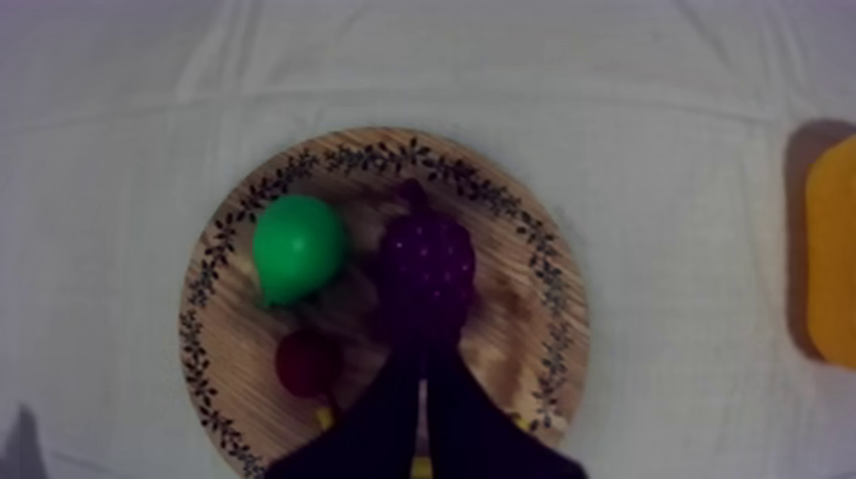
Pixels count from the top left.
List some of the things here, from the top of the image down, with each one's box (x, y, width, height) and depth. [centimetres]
1. round wooden plate: [180, 127, 410, 351], 34.1 cm
2. yellow object: [805, 136, 51, 232], 30.5 cm
3. green toy fruit: [252, 195, 94, 112], 30.0 cm
4. red toy cherry: [275, 329, 69, 68], 31.0 cm

